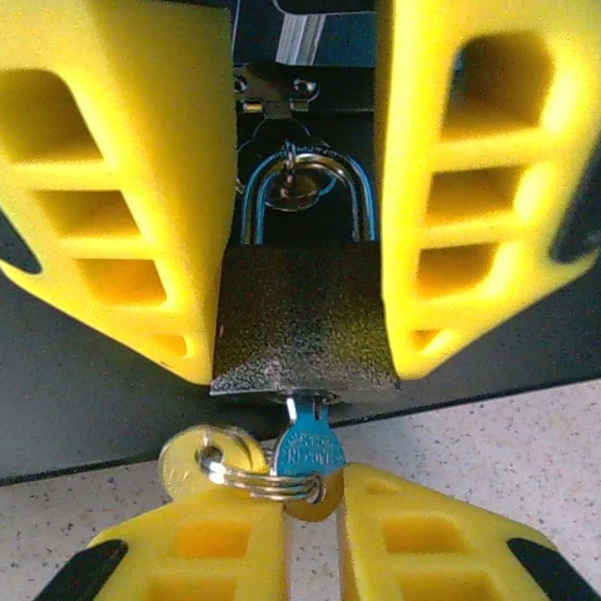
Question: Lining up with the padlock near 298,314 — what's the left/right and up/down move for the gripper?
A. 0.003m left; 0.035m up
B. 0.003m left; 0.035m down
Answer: A

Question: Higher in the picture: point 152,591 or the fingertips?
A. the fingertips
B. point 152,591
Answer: A

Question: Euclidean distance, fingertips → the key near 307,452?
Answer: 0.015m

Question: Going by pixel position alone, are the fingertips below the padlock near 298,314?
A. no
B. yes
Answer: B

